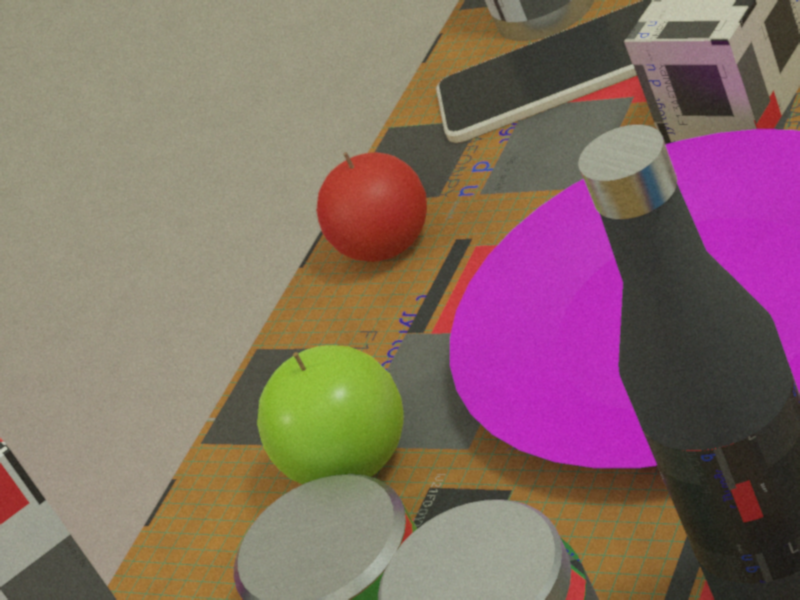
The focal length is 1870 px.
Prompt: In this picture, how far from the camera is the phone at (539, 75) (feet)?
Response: Approximately 3.7 ft.

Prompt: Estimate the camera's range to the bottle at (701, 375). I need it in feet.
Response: Approximately 2.2 ft.

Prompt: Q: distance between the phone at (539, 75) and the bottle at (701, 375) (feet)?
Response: Approximately 1.6 ft.

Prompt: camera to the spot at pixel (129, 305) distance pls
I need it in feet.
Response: Approximately 9.1 ft.

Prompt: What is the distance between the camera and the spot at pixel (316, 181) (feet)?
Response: Approximately 9.3 ft.

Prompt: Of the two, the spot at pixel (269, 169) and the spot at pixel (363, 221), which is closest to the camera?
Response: The spot at pixel (363, 221).

